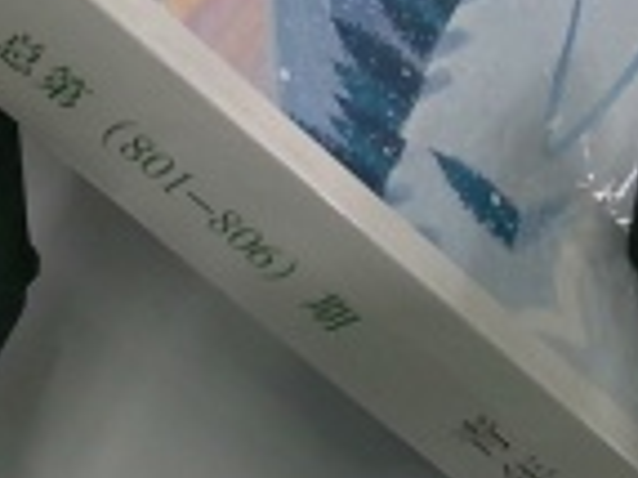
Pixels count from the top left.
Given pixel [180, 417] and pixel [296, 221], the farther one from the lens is pixel [180, 417].
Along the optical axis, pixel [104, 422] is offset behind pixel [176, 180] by 3.7 cm.
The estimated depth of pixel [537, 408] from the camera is 8.4 cm.
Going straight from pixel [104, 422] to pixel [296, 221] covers 5.0 cm.
